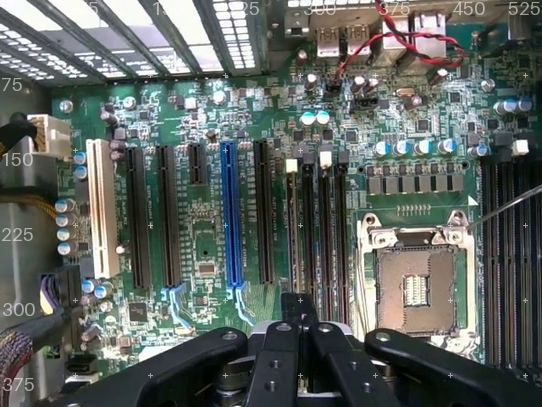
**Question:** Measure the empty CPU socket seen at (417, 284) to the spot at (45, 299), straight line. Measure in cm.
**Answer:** About 22.2 centimetres.

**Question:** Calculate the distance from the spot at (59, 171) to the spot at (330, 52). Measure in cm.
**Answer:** About 18.9 centimetres.

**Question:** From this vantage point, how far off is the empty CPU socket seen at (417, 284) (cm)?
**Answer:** About 21.4 centimetres.

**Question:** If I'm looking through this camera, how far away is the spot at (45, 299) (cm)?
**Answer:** About 18.4 centimetres.

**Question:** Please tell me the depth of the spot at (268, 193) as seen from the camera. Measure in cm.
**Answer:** About 20.8 centimetres.

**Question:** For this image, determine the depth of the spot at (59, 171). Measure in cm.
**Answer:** About 21.7 centimetres.

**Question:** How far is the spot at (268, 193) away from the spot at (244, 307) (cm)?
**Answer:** About 7.5 centimetres.

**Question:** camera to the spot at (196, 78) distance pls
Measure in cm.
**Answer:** About 21.5 centimetres.

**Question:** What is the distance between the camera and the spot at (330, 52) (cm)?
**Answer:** About 19.5 centimetres.

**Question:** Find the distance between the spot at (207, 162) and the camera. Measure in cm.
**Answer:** About 21.6 centimetres.

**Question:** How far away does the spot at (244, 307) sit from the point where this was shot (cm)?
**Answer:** About 21.5 centimetres.

